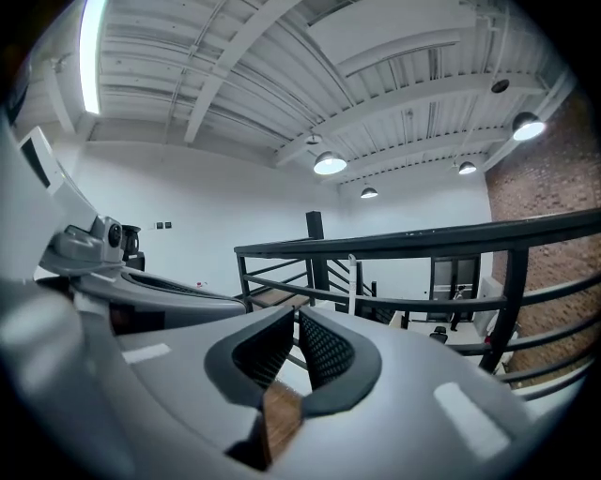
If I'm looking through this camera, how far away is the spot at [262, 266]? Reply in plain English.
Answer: Depth: 2.69 m.
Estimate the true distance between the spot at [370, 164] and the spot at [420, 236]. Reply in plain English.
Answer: approx 3.98 m
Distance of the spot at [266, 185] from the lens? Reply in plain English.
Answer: It's roughly 2.86 m from the lens.
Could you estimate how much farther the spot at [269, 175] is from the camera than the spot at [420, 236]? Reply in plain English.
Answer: Close to 2.61 m.
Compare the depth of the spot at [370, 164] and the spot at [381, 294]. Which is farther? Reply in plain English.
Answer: The spot at [381, 294], it's more distant.
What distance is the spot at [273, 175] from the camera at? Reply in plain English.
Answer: About 3.02 m from the camera.
